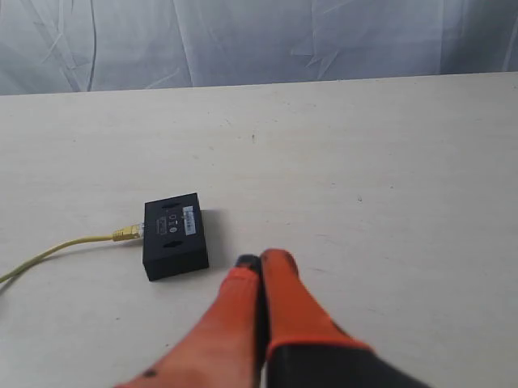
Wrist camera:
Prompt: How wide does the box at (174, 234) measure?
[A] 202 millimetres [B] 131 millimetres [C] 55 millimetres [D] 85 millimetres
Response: [C] 55 millimetres

